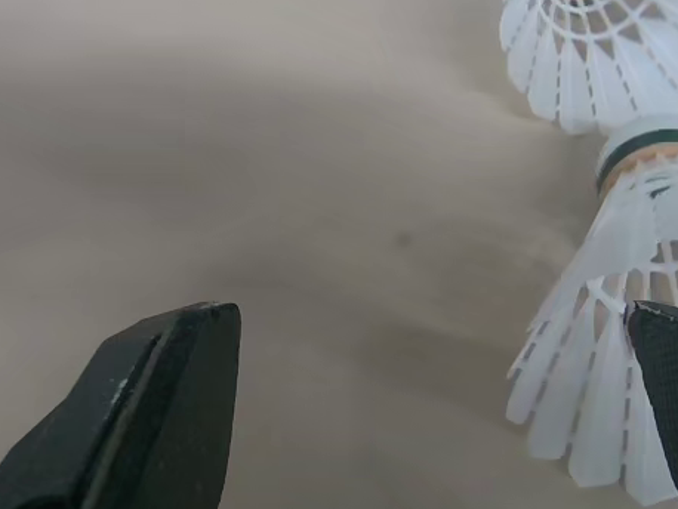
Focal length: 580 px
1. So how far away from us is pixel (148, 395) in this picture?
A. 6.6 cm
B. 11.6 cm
A
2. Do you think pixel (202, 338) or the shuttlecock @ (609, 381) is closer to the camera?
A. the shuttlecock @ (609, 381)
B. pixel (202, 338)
B
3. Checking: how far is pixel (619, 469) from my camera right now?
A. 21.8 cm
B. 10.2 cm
B
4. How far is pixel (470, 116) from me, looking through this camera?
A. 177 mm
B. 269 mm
A
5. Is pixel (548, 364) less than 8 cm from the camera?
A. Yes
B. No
B
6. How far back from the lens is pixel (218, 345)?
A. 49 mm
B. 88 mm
B
